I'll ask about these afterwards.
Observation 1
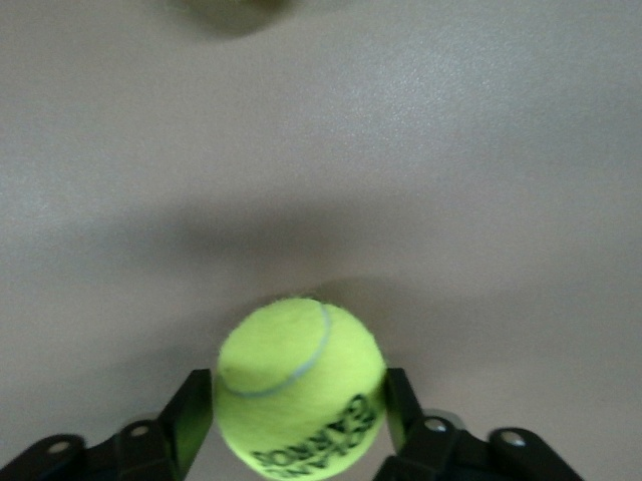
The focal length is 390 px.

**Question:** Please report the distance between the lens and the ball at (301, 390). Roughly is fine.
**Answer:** ~0.12m

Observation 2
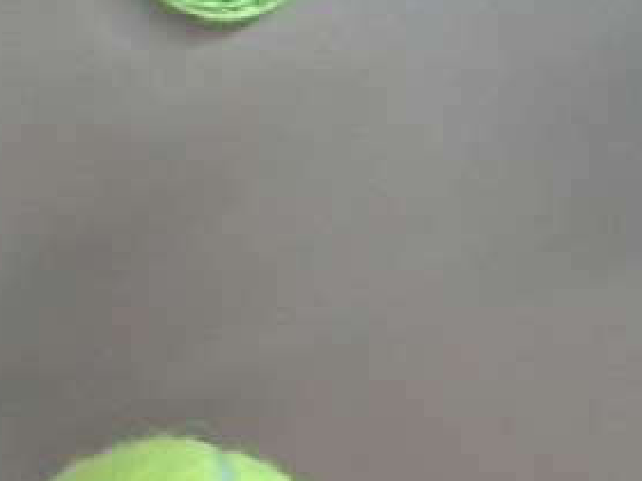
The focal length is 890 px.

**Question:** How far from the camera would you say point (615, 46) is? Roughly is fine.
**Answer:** ~0.34m

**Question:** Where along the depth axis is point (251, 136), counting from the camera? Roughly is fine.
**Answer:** ~0.33m

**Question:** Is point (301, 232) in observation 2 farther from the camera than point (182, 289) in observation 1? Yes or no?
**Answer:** Yes

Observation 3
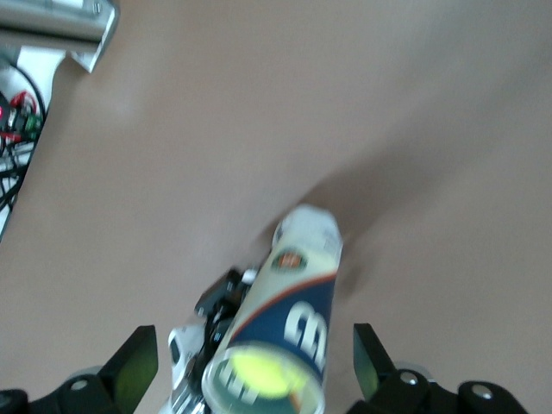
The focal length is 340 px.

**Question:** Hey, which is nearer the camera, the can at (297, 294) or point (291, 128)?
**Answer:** The can at (297, 294)

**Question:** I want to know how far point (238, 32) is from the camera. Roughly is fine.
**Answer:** ~0.35m

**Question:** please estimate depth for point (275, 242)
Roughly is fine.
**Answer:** ~0.37m

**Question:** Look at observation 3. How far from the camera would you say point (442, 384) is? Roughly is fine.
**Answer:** ~0.43m

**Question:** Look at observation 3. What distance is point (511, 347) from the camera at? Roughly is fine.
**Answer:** ~0.39m

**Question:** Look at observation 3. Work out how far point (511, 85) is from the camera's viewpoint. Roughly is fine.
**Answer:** ~0.30m

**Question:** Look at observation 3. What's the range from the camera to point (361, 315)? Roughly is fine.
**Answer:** ~0.43m

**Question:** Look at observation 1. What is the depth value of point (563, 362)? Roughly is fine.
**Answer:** ~0.18m

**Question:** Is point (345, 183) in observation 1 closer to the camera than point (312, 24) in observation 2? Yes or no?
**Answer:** Yes

